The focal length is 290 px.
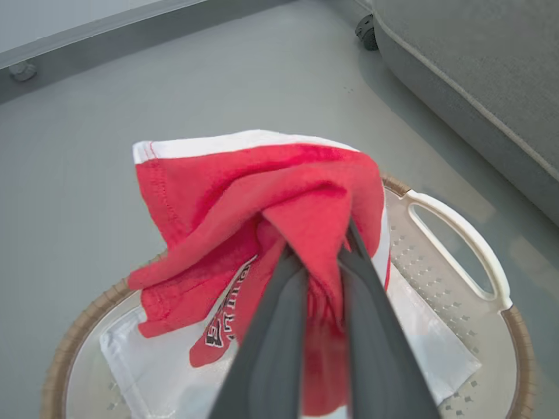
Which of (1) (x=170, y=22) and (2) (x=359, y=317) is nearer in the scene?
(2) (x=359, y=317)

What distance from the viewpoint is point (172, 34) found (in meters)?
0.515

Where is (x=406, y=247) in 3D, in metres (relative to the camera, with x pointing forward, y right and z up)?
(0.259, 0.121, -0.036)

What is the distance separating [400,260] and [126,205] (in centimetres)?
34.0

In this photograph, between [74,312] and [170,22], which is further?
[170,22]

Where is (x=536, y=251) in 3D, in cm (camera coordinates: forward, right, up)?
(35.6, 36.4, -6.0)

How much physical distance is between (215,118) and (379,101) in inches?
10.63

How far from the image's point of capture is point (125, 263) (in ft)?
1.173

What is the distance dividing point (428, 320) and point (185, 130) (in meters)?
0.398

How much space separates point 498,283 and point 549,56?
0.736 feet

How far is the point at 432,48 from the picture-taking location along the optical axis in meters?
0.323

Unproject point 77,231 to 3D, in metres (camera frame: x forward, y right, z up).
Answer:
(0.374, -0.244, -0.026)

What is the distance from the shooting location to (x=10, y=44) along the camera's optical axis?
1.264 feet

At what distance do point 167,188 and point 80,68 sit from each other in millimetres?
461

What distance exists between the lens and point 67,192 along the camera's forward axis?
394 mm

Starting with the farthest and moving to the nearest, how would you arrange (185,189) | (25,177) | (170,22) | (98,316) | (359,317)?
(170,22) > (25,177) > (98,316) > (185,189) > (359,317)

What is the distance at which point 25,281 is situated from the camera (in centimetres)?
35.1

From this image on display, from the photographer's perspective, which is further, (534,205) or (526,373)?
(534,205)

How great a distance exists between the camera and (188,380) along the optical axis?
25.1 centimetres

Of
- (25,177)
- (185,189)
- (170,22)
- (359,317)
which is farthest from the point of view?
(170,22)

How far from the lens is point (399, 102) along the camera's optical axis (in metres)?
0.461

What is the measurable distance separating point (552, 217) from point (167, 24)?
0.690 meters

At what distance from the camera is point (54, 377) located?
178 mm
